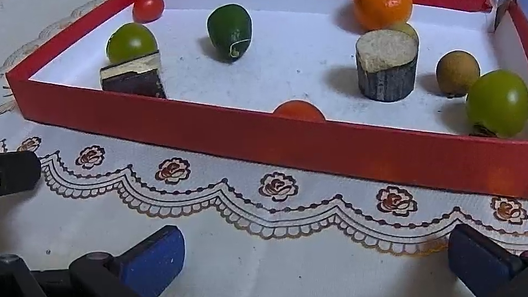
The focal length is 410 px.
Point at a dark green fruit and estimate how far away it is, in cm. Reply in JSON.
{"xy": [228, 25], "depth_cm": 25.7}
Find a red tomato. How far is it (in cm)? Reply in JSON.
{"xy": [149, 5], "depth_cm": 32.2}
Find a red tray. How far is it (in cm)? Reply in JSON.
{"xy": [64, 95], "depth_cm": 19.2}
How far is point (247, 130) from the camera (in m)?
0.178
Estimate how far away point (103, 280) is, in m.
0.075
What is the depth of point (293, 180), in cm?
18.5
